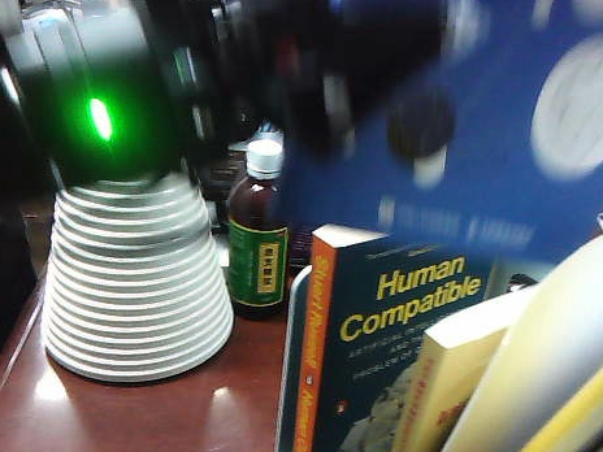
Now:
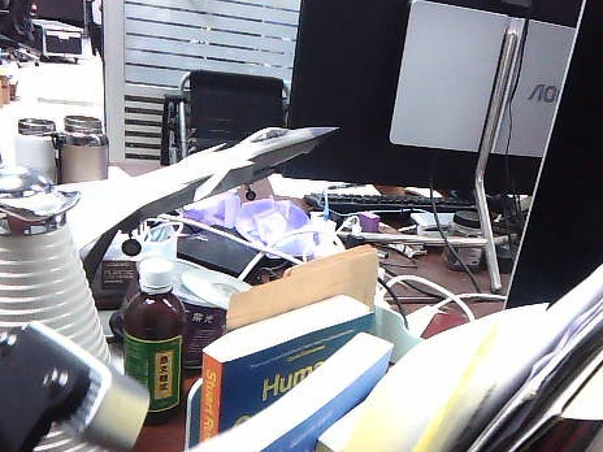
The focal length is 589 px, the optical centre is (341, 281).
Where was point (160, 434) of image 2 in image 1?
[262, 330]
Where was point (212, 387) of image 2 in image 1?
[322, 277]
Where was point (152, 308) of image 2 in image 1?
[259, 195]
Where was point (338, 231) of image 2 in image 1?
hidden
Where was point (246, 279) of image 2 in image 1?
hidden
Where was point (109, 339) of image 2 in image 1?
[215, 229]
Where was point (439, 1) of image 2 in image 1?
out of view
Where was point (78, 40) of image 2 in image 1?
out of view
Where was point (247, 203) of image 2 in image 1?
hidden
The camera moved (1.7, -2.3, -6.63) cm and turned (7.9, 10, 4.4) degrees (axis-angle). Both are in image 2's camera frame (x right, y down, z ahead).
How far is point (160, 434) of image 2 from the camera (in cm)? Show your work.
Same point in image 1: (262, 330)
Lens distortion: small
Corrected for the turn = (262, 330) rotated by (-7.9, -10, -4.4) degrees = (158, 428)
Disparity in y = 428 − 434 = -6 px, too small to triangulate
Depth by eye ≈ 62.4 cm
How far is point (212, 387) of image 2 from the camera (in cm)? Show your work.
Same point in image 1: (322, 277)
Lens distortion: small
Corrected for the turn = (322, 277) rotated by (-7.9, -10, -4.4) degrees = (220, 365)
Disparity in y = 365 − 387 = -22 px
Pixels from centre = 365 − 281 = 84 px
Depth = (focal length × move down − pixels from centre × move ahead) / disparity = (589 × (-2.3) − 84 × (-6.63)) / (-22) = (-1354.7 − (-556.92)) / (-22) = -797.78 / (-22) = 36.3 cm
